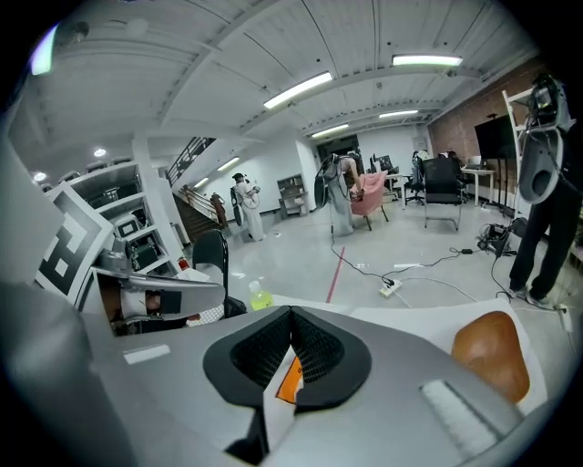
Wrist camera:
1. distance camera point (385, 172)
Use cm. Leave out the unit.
186.6
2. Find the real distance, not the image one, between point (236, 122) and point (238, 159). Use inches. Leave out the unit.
74.9
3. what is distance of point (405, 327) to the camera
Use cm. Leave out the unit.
29.5
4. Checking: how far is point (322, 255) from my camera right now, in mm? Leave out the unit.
1693
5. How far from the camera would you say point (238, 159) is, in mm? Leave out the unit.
4363
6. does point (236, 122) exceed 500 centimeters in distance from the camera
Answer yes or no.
no
